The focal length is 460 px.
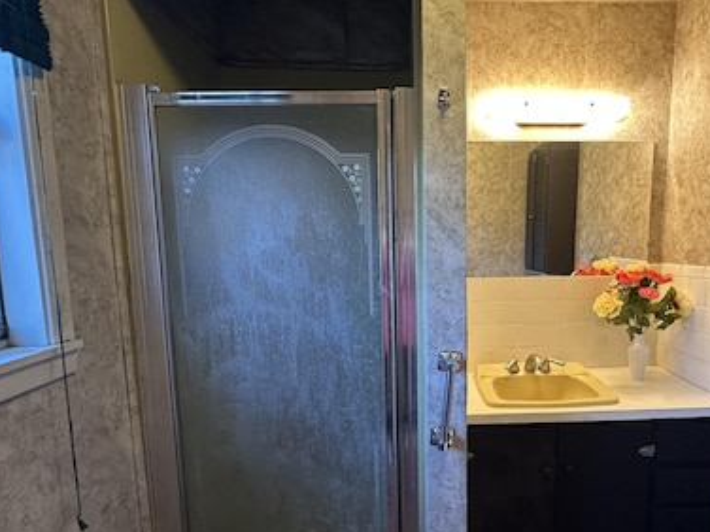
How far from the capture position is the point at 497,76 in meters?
2.06

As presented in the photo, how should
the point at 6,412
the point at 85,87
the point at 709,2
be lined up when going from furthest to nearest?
the point at 709,2
the point at 85,87
the point at 6,412

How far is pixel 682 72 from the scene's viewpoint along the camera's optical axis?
74.2 inches

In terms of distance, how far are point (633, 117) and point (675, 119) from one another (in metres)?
0.18

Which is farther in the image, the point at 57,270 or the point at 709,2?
the point at 709,2

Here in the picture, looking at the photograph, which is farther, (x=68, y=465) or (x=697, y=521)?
(x=697, y=521)

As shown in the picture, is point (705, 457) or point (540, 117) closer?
point (705, 457)

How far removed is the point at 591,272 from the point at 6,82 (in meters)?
2.04

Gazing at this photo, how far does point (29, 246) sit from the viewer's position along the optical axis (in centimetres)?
118

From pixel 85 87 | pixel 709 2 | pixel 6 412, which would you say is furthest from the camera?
pixel 709 2

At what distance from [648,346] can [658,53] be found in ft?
4.45

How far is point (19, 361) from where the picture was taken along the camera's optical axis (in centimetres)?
109

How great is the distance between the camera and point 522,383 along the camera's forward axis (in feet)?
6.31

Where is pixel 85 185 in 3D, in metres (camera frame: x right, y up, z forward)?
(-0.66, 0.20, 1.34)

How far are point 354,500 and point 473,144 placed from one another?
154 cm

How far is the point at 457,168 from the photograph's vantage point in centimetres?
124

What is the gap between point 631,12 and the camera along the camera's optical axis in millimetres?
1964

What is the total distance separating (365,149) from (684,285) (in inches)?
60.3

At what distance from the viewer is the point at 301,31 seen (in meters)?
2.13

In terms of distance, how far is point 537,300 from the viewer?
2044 millimetres

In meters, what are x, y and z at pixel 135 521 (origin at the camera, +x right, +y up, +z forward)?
(-0.63, -0.77, 1.44)

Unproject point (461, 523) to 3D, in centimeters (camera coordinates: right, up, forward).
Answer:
(32, -76, 127)

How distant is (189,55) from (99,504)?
1.54 m
